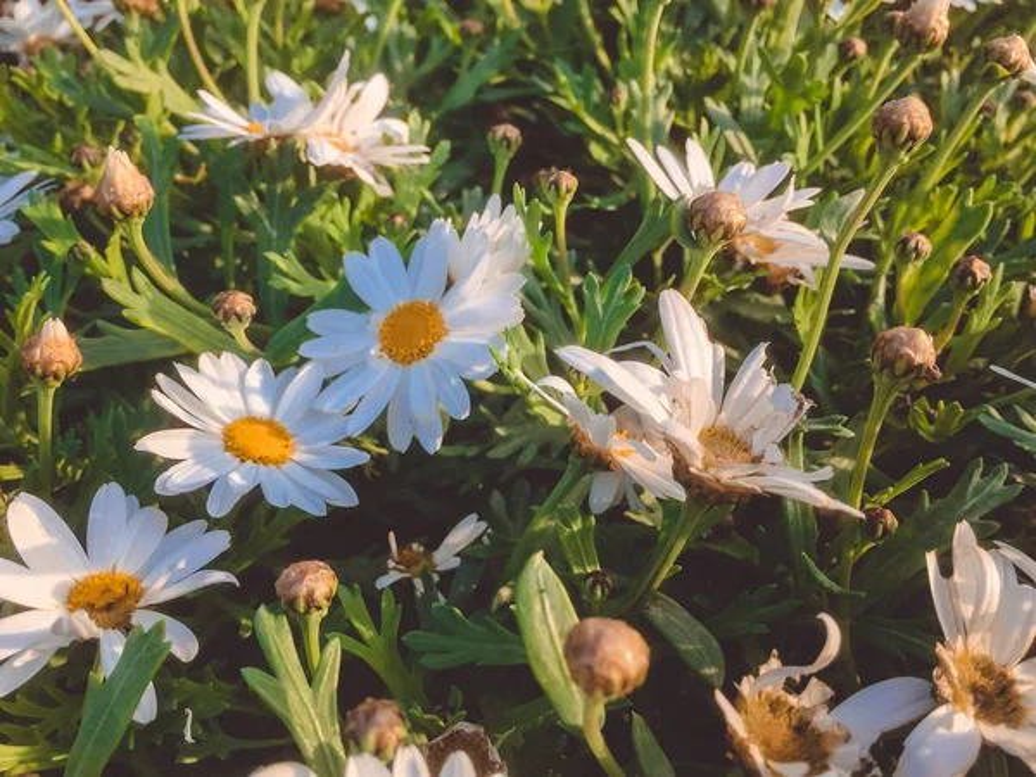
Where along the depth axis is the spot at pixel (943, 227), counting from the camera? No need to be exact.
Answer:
I'd say 0.35 meters.
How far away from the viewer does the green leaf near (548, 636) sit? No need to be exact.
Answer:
Approximately 0.24 meters.
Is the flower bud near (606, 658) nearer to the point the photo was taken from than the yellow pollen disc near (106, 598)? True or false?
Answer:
true
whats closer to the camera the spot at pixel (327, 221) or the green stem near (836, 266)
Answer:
The green stem near (836, 266) sits closer.
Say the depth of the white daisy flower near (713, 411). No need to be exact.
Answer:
Somewhere near 0.27 meters.
